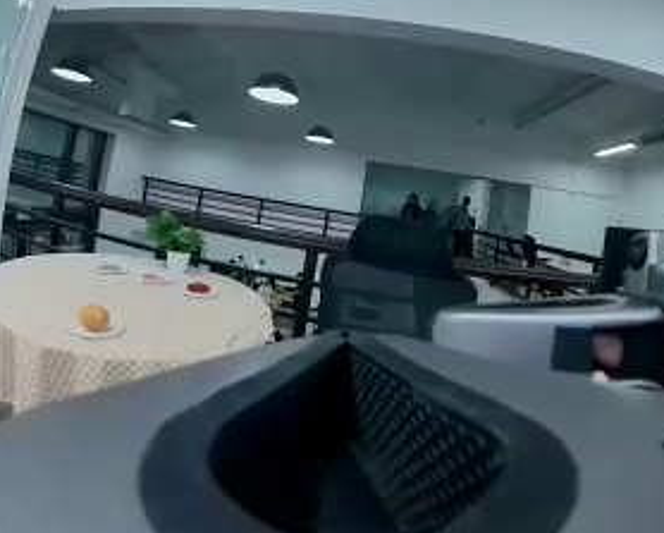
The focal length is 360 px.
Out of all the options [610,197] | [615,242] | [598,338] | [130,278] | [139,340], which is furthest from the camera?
[610,197]

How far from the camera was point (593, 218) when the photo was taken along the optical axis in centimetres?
664.6

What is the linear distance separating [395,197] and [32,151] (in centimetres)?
733.4

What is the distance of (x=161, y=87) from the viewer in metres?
5.079

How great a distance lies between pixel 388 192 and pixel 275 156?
249.1cm

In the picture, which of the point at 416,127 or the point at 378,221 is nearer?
the point at 378,221

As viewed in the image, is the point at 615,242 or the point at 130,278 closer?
the point at 615,242

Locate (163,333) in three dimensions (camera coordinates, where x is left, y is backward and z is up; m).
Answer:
(0.465, -0.991, -0.204)

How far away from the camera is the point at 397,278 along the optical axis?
3.922 ft

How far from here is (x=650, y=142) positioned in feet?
15.008

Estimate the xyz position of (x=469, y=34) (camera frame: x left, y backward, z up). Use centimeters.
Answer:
(-70.5, -145.9, 111.7)

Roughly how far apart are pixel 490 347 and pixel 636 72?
226.3cm

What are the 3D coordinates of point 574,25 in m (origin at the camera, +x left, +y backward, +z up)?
(-1.291, -1.353, 1.162)

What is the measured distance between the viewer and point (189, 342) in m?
0.981

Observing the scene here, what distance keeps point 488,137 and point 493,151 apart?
12.25 inches

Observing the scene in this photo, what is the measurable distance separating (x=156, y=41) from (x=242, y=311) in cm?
555.6

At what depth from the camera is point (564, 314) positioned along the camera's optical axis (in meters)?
0.148

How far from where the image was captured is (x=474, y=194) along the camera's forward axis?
23.436ft

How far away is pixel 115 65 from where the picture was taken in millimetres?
4408

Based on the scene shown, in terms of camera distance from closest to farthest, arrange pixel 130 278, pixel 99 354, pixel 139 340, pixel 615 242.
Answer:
pixel 99 354 → pixel 139 340 → pixel 615 242 → pixel 130 278

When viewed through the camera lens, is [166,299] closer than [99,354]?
No

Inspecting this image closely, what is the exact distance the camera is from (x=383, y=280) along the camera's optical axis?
121.2cm

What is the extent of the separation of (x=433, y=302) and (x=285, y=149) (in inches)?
261.29
